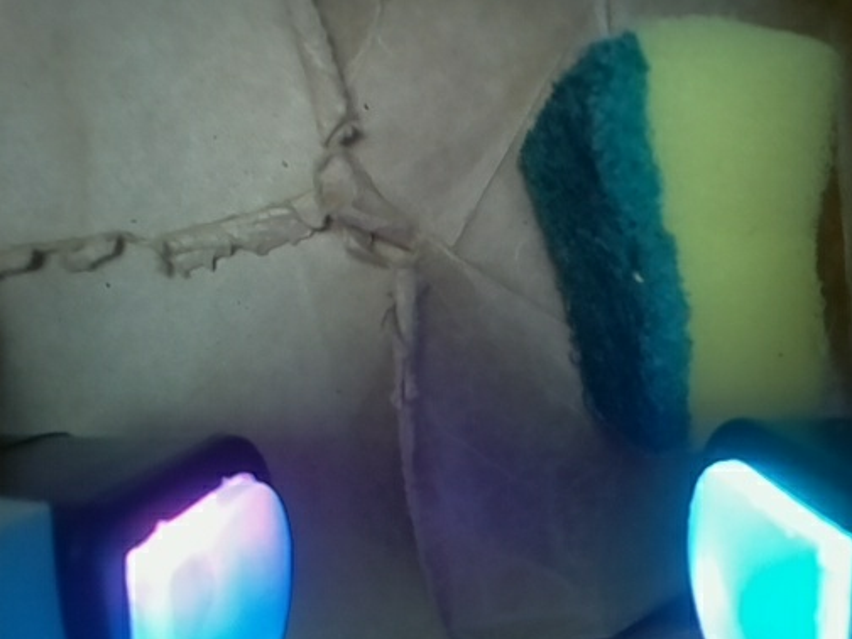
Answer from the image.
Could you tell me the width of the sponge located at x=675, y=159 (m)? Just the number.
Answer: 0.038
